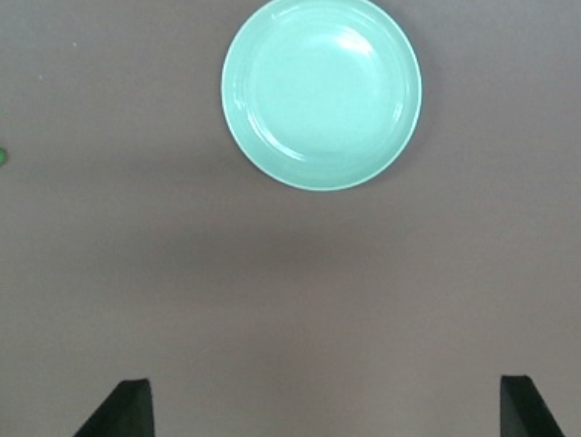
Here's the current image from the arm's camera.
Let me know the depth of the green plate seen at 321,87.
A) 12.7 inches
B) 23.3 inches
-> B
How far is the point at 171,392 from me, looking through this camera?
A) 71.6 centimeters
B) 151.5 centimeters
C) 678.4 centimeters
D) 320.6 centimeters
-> A
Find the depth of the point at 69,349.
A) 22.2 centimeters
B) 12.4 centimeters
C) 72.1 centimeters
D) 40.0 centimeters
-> C
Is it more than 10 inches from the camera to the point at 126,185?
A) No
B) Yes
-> B
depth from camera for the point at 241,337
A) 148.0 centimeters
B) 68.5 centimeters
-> B
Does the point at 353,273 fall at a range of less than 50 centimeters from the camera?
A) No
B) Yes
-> A
